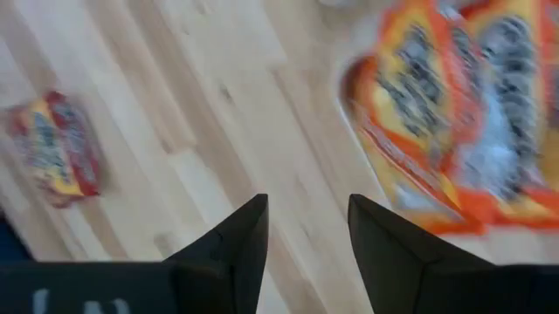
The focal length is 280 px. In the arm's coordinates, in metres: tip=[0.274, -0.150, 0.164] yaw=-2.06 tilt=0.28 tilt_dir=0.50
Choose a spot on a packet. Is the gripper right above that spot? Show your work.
Packet: pixel (47, 129)
Spot straight below the gripper: (336, 142)
Error right in the picture ≈ -0.314 m
Error up in the picture ≈ 0.009 m
Picture right, in the arm's axes = (cos(yaw), sin(yaw)) = (cos(-2.06), sin(-2.06)) = (-0.470, -0.883)
Picture up, in the arm's axes = (-sin(yaw), cos(yaw)) = (0.883, -0.470)
Move = error right × picture right + error up × picture up = -0.314 × (-0.470, -0.883) + 0.009 × (0.883, -0.470) = (0.156, 0.273) m
Goal = tip + move = (0.274, -0.150) + (0.156, 0.273) = (0.430, 0.123) m
Distance to move = √(0.156² + 0.273²) = 0.314 m
Lined up (within 0.02 m)? 0.314 ≥ 0.02, so no
